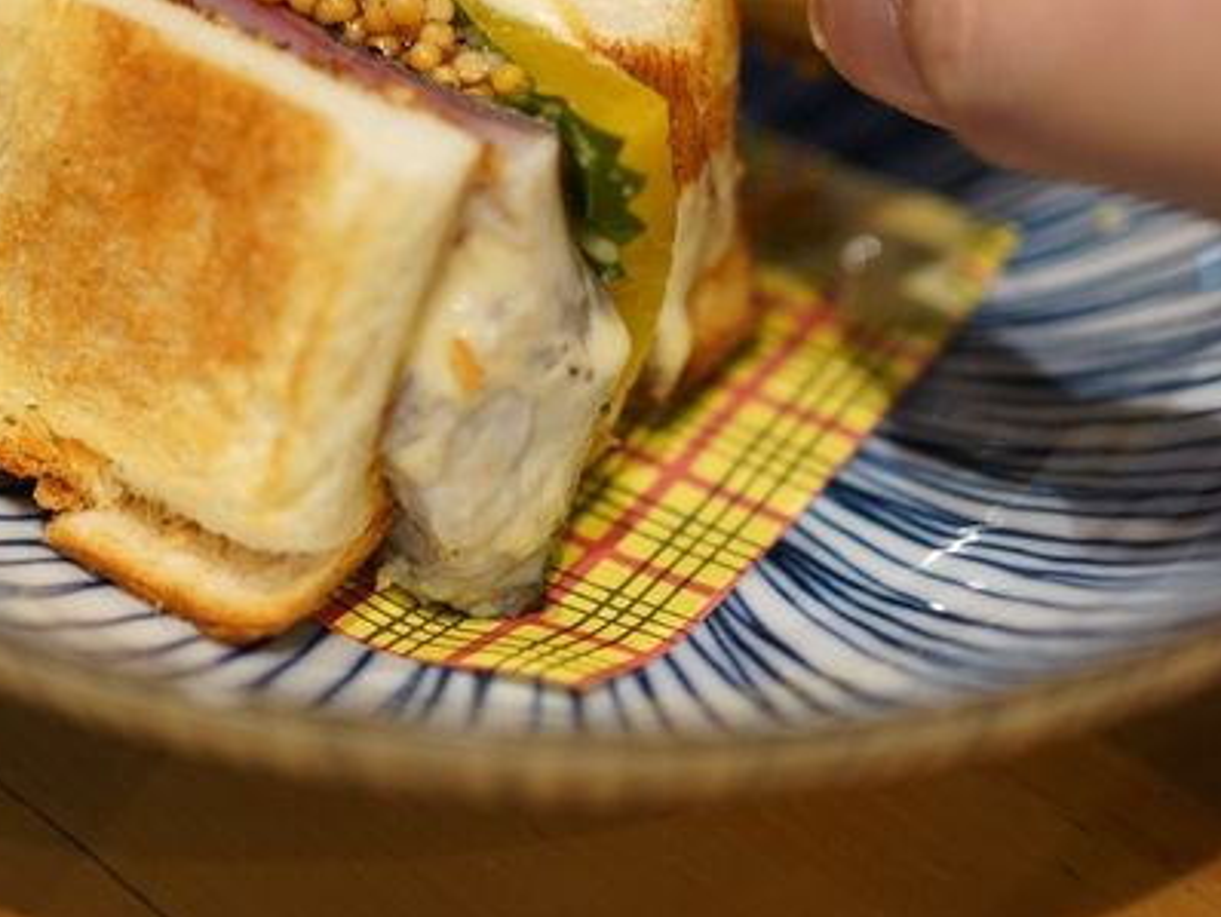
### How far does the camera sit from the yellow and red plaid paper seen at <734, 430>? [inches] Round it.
around 17 inches

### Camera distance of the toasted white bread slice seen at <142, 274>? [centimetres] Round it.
around 39 centimetres

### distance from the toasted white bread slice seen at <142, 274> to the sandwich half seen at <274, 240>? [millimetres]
around 14 millimetres

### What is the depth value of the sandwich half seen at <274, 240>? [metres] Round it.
around 0.38 metres

